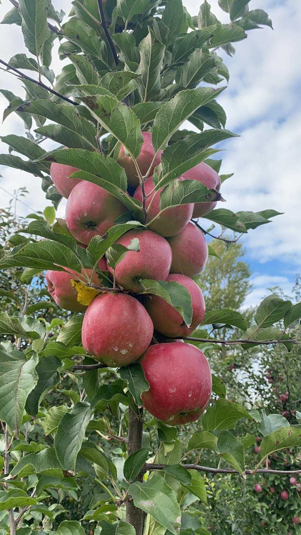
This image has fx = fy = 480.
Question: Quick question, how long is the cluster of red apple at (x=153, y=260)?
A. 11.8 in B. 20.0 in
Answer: A

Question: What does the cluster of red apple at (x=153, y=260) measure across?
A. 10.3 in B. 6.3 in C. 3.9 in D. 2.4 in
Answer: B

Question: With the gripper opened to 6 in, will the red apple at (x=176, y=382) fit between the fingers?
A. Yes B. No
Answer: A

